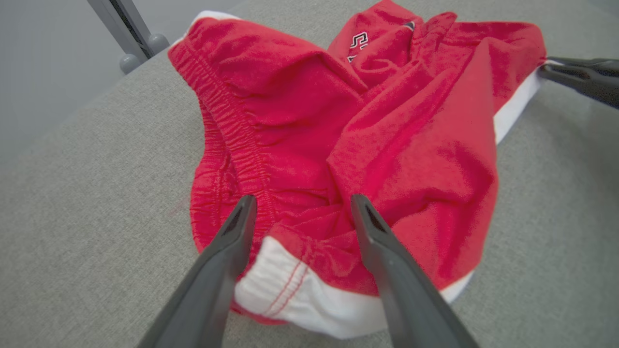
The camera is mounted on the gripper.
- point 517,153 ↔ the garment at pixel 309,121 distance: 18 cm
- camera distance the garment at pixel 309,121 minus point 206,268: 7 cm
- point 458,50 depth from viewpoint: 18 cm
- measured distance point 183,163 to point 502,99: 24 cm
- point 145,138 vs point 394,96 closest: point 394,96
- point 183,163 range from camera: 18 cm
